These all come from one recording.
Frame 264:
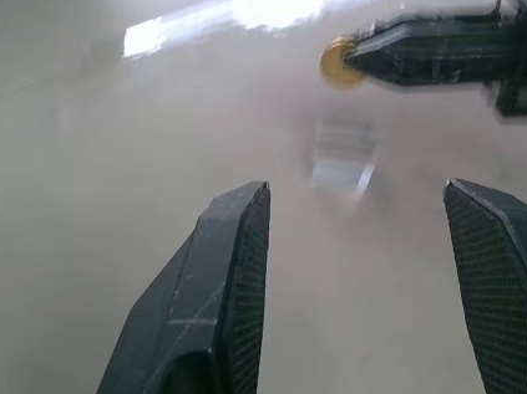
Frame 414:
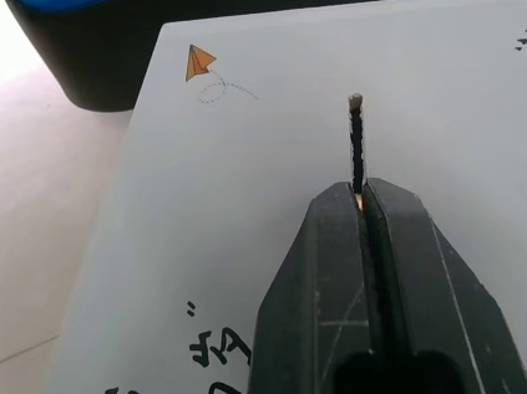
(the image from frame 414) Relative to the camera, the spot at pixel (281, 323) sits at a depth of 6 centimeters.
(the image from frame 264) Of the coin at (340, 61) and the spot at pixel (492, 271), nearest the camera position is the spot at pixel (492, 271).
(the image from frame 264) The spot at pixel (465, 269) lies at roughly 9 centimeters from the camera.
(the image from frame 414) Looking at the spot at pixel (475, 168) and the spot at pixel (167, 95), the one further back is the spot at pixel (167, 95).
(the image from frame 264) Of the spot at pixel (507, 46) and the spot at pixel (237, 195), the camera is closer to the spot at pixel (237, 195).
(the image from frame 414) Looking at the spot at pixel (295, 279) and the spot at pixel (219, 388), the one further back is the spot at pixel (219, 388).
